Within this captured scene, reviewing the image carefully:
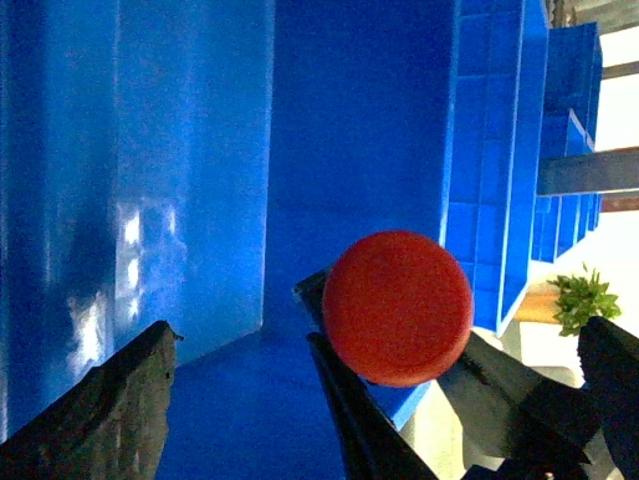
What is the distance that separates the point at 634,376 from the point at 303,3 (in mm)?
415

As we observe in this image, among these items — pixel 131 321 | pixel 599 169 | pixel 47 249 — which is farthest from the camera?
pixel 599 169

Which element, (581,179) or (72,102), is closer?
(72,102)

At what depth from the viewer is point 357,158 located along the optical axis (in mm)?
416

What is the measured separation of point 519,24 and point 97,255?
0.52m

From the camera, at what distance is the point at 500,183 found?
51.9cm

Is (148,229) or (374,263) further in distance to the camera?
(148,229)

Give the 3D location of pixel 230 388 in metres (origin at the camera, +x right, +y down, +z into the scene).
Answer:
(-0.063, 0.104, 0.354)

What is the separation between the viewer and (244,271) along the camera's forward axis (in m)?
0.43

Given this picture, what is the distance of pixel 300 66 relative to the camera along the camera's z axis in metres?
0.43

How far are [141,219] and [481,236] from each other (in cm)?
35.9

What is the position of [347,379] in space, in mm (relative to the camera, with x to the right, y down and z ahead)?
(7, 34, 122)

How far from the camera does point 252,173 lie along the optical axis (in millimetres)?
431

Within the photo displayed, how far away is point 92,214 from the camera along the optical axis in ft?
0.34

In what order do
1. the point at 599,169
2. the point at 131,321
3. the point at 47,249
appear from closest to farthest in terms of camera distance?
the point at 47,249 < the point at 131,321 < the point at 599,169

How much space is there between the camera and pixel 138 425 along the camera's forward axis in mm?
85

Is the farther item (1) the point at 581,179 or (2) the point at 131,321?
(1) the point at 581,179

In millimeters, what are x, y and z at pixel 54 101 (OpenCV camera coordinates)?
(-50, -26, 93)

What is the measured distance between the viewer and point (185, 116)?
1.147 feet

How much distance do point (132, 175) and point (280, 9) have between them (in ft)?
0.73

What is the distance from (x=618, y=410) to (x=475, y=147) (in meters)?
0.47

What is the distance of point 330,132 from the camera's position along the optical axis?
1.394 ft

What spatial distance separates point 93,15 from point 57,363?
0.230ft
